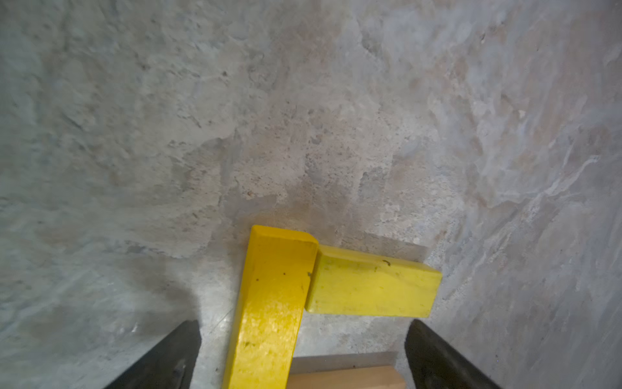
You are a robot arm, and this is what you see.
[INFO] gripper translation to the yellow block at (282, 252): left by 0.9 centimeters, up by 2.9 centimeters and forward by 1.2 centimeters
